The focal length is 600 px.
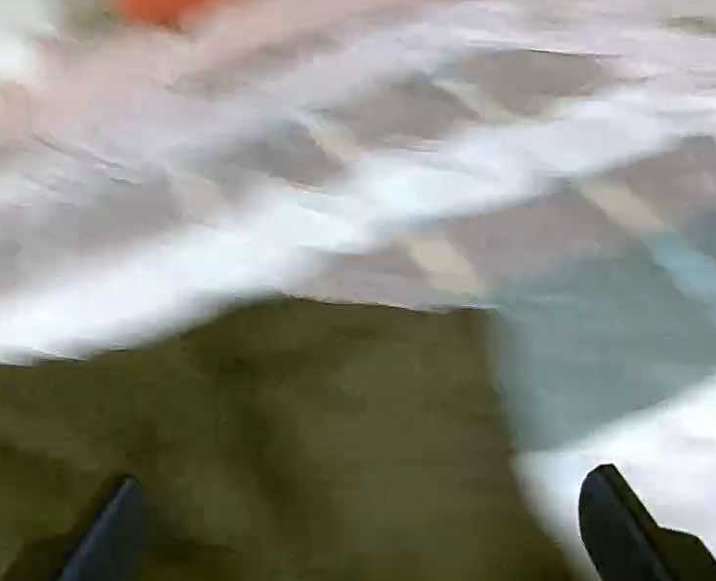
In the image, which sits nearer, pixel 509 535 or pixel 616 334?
pixel 509 535

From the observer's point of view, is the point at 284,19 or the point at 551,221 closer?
the point at 551,221

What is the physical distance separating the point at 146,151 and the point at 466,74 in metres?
0.520

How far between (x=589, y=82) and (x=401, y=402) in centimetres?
59.3

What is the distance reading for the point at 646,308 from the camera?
45.0cm

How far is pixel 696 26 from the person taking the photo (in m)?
0.900

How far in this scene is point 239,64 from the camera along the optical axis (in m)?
1.073

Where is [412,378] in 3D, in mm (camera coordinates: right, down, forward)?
(38, 62, 420)

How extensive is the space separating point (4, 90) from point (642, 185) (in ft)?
3.965

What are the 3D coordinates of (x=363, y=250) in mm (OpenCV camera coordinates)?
(5, -39, 580)

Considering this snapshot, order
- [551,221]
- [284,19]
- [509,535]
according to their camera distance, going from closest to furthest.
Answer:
[509,535]
[551,221]
[284,19]

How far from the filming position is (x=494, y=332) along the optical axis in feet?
1.502

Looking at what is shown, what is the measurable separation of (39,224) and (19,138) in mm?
446

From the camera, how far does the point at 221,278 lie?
59.8 centimetres

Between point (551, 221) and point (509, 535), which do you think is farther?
point (551, 221)

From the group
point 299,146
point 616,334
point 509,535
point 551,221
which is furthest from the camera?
point 299,146

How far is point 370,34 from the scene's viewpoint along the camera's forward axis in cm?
110.9

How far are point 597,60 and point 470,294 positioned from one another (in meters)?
0.542

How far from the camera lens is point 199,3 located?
125.9 centimetres

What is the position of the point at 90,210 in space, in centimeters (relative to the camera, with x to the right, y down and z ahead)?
(-38.6, -11.9, 80.1)

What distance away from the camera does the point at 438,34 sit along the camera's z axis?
3.359 ft

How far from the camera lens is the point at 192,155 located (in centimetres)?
85.5

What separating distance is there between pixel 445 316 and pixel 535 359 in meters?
0.078
